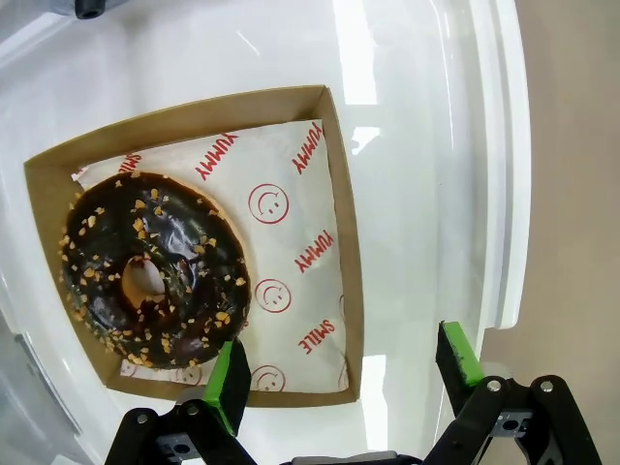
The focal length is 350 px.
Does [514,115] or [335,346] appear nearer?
[514,115]

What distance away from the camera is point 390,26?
0.388ft

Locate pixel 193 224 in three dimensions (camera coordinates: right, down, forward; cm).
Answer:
(-4.5, -0.5, 13.0)

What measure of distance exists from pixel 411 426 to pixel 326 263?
0.12 m

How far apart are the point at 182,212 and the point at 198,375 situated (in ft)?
0.27

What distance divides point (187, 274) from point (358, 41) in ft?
0.37

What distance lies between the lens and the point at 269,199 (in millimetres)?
143

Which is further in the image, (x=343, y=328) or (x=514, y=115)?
(x=343, y=328)

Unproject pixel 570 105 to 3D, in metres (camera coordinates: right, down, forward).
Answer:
(0.127, -0.064, 0.128)

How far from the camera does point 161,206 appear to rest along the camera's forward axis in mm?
129

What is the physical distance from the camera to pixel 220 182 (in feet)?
0.46

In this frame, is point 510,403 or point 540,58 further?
point 540,58

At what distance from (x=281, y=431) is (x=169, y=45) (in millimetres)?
220

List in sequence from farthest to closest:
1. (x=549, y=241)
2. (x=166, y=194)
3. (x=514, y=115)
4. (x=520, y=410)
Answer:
1. (x=549, y=241)
2. (x=166, y=194)
3. (x=514, y=115)
4. (x=520, y=410)

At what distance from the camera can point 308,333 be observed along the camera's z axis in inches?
6.45

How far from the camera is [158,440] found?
0.09 metres

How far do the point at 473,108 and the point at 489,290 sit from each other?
0.08m

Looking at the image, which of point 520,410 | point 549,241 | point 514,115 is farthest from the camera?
point 549,241

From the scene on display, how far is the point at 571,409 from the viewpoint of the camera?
6.9 centimetres

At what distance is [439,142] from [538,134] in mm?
55

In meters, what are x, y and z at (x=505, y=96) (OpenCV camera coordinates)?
(0.072, -0.052, 0.108)

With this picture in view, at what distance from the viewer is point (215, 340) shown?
0.14 m

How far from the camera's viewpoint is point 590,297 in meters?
0.16
